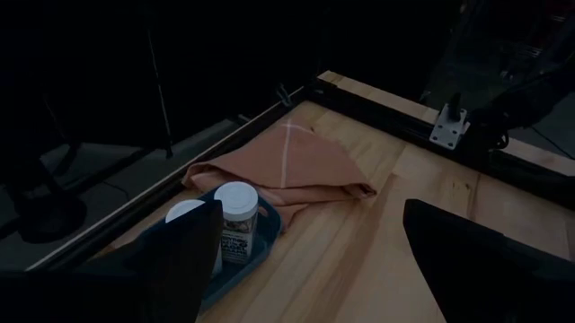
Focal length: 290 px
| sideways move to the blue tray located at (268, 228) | Left: 4 cm. |
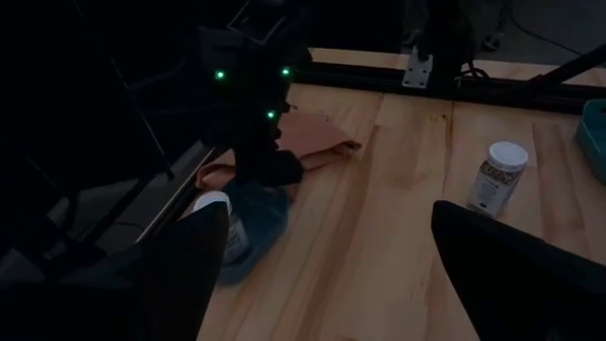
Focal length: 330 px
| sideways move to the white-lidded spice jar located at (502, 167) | Right: 24 cm. |
